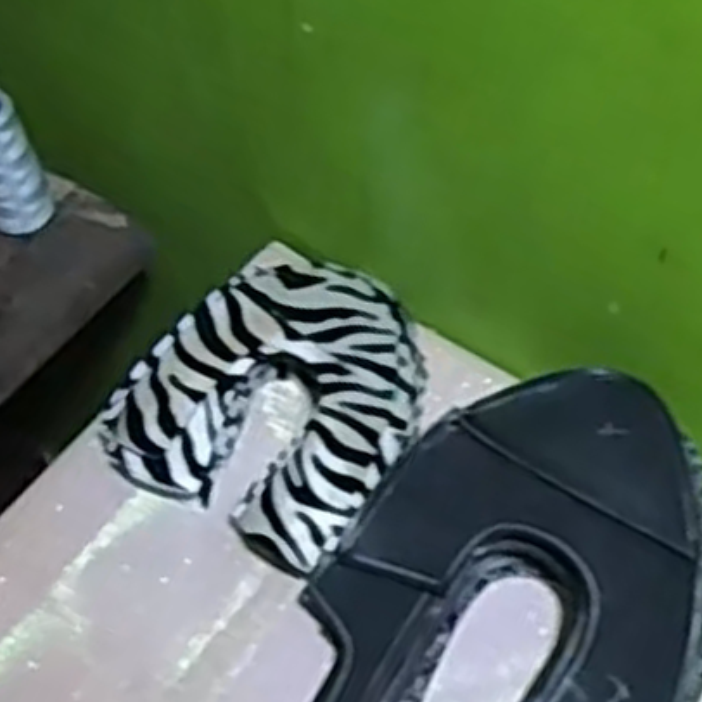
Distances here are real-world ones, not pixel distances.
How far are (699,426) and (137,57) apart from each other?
0.483 meters

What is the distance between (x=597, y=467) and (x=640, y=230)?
0.125m

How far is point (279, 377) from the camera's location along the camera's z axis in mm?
817

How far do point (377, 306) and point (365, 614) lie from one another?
0.610 ft

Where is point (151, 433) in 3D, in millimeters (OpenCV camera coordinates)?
(-115, 47, 738)

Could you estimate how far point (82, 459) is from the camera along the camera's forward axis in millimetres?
774

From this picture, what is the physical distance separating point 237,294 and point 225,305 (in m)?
0.010

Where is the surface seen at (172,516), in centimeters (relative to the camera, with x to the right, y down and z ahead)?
(-10.6, 9.8, 76.2)

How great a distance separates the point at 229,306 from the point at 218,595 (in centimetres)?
16.9

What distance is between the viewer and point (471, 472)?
0.687m

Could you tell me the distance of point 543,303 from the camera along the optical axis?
742mm

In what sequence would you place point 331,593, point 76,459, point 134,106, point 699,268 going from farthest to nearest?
1. point 134,106
2. point 76,459
3. point 331,593
4. point 699,268

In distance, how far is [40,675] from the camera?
0.715 meters

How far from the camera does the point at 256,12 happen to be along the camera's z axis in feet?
2.424

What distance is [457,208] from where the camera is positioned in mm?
741

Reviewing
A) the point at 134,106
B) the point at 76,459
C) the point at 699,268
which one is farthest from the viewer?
the point at 134,106

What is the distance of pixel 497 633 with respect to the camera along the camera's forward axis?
28.35 inches

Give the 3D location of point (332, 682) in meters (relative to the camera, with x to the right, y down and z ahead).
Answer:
(-0.010, 0.175, 0.688)

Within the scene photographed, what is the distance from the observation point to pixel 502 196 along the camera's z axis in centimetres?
70.9

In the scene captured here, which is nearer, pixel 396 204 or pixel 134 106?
pixel 396 204

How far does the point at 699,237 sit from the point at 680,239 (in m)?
0.013

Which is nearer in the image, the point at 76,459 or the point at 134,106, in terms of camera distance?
the point at 76,459
